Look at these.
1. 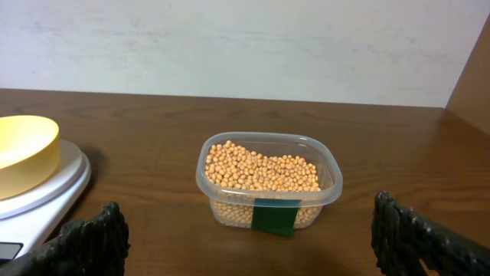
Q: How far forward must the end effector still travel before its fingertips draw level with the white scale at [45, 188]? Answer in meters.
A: 0.156 meters
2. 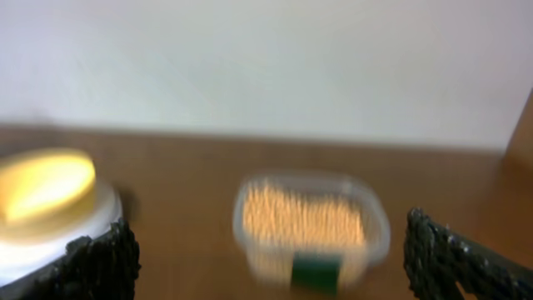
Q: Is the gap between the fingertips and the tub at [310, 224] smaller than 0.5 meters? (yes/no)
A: yes
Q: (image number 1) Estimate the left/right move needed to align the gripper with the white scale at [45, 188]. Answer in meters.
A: 0.225 meters left
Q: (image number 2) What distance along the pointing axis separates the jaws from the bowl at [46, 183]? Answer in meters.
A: 0.212 meters
